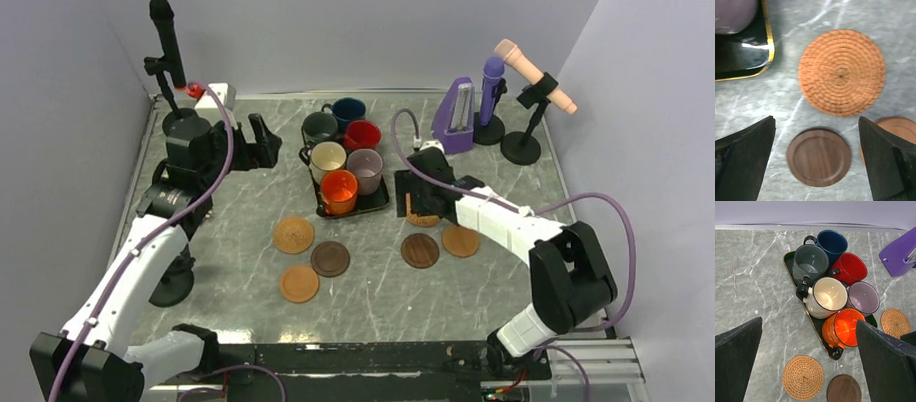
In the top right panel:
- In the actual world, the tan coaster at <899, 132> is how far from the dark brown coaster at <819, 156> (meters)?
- Approximately 0.113 m
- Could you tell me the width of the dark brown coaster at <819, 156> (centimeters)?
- Approximately 9.0 cm
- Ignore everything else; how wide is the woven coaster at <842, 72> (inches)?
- Approximately 4.2 in
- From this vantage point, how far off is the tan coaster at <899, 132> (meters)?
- Approximately 0.217 m
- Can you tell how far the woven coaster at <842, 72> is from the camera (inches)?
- Approximately 8.0 in
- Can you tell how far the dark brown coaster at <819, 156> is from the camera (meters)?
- Approximately 0.227 m
